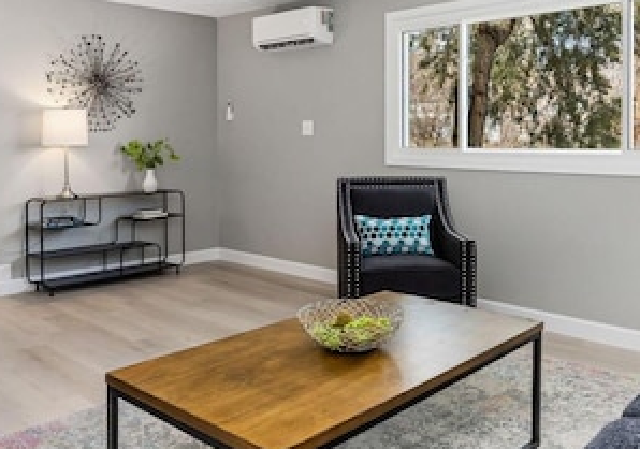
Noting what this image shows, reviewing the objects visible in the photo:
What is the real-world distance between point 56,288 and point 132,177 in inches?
46.8

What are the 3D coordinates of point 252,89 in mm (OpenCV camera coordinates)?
(-596, -1219, 5680)

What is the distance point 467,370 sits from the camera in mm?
2131

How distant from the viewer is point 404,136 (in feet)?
15.1

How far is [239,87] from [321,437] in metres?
4.56

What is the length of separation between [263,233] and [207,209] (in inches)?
28.1

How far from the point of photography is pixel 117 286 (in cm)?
509

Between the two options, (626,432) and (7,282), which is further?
(7,282)

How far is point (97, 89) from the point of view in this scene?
527cm

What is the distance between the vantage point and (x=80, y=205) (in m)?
5.37

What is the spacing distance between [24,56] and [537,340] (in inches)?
166

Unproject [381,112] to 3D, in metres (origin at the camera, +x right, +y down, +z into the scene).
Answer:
(0.45, -0.83, 4.66)

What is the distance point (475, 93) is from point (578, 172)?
0.92 meters

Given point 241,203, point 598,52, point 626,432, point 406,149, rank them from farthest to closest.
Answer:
1. point 241,203
2. point 406,149
3. point 598,52
4. point 626,432

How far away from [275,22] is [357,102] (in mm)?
955

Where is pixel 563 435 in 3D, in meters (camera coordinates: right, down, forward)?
(0.94, 0.80, 2.54)

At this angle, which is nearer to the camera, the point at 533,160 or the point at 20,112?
the point at 533,160

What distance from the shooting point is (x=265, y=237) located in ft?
18.7

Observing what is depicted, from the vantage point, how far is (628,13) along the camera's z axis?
3.41 meters

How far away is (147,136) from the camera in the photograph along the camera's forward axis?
5.61 metres

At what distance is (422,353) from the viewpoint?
7.28ft

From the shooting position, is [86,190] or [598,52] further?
[86,190]

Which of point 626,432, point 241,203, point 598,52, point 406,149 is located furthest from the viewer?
point 241,203
